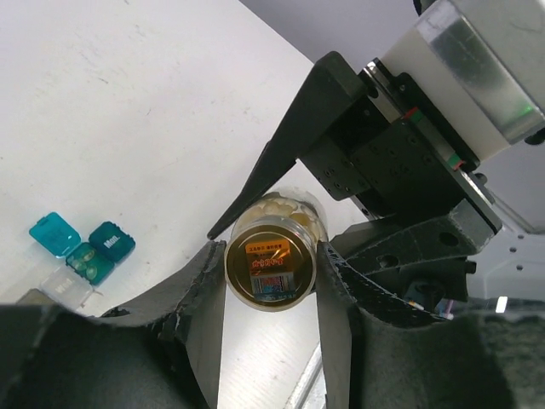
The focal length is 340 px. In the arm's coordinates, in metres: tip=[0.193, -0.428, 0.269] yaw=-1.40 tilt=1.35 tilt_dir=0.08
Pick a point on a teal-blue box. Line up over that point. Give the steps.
Teal-blue box: pixel (86, 254)
Spot straight below the gripper: (273, 248)
Error right in the picture ≈ -0.109 m
Error up in the picture ≈ 0.050 m
Picture right, in the arm's axes = (cos(yaw), sin(yaw)) = (cos(-1.40), sin(-1.40)) = (0.170, -0.985)
Picture up, in the arm's axes = (-sin(yaw), cos(yaw)) = (0.985, 0.170)
Move = error right × picture right + error up × picture up = -0.109 × (0.170, -0.985) + 0.050 × (0.985, 0.170) = (0.031, 0.116) m
Target = tip + move = (0.193, -0.428) + (0.031, 0.116) = (0.224, -0.312) m
Distance to move = √(0.031² + 0.116²) = 0.120 m
Lined up to begin with (within 0.02 m)? 0.120 ≥ 0.02, so no
